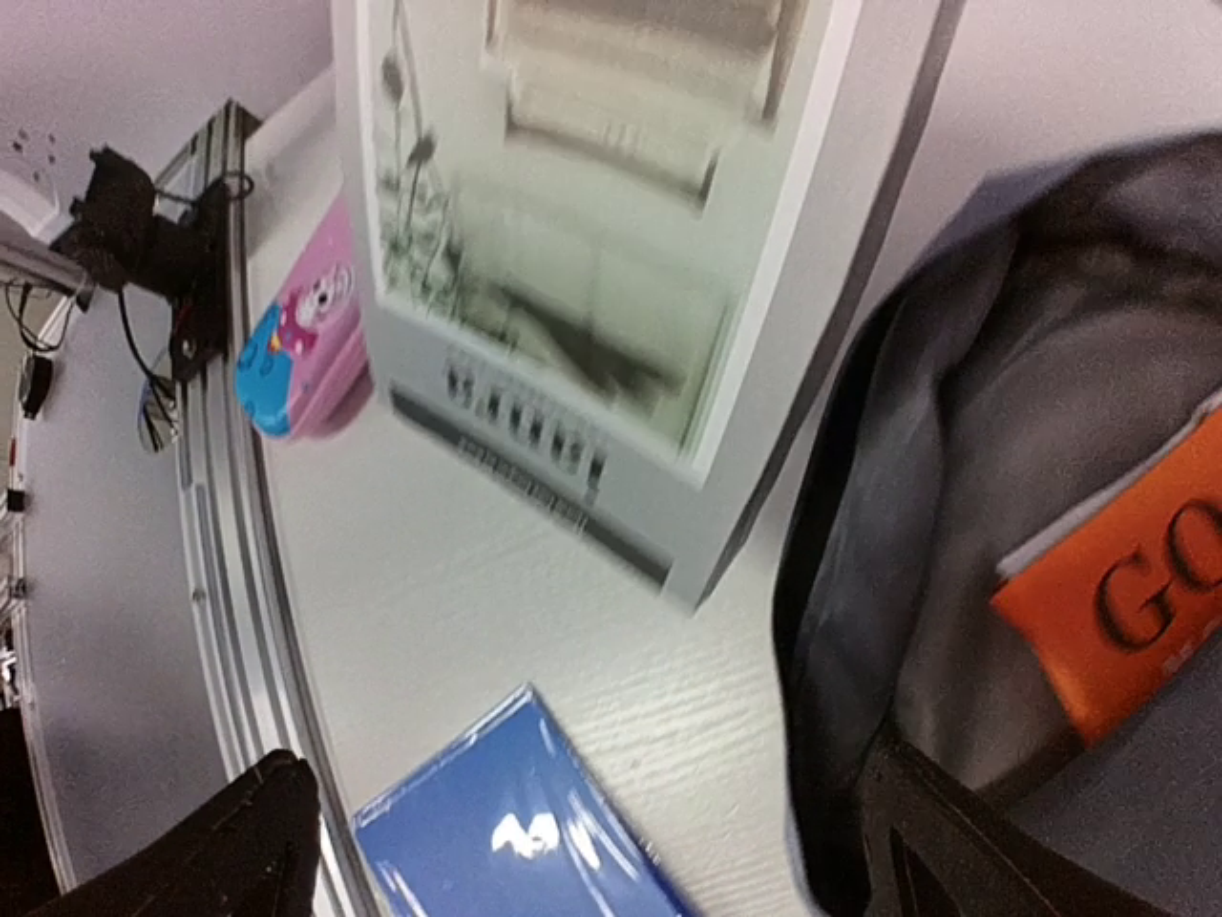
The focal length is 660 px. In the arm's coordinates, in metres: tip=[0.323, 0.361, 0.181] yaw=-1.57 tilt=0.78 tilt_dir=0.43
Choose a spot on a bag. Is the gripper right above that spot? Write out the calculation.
Bag: pixel (1041, 363)
Going straight down, the gripper lands at: (771, 674)
Error right in the picture ≈ 0.122 m
Error up in the picture ≈ 0.115 m
Picture right, in the arm's axes = (cos(yaw), sin(yaw)) = (cos(-1.57), sin(-1.57)) = (0.001, -1.000)
Picture up, in the arm's axes = (-sin(yaw), cos(yaw)) = (1.000, 0.001)
Move = error right · picture right + error up · picture up = 0.122 · (0.001, -1.000) + 0.115 · (1.000, 0.001) = (0.115, -0.122) m
Goal = tip + move = (0.323, 0.361) + (0.115, -0.122) = (0.438, 0.239) m
Distance to move = √(0.115² + (-0.122)²) = 0.168 m
Lined up (within 0.02 m)? 0.168 ≥ 0.02, so no
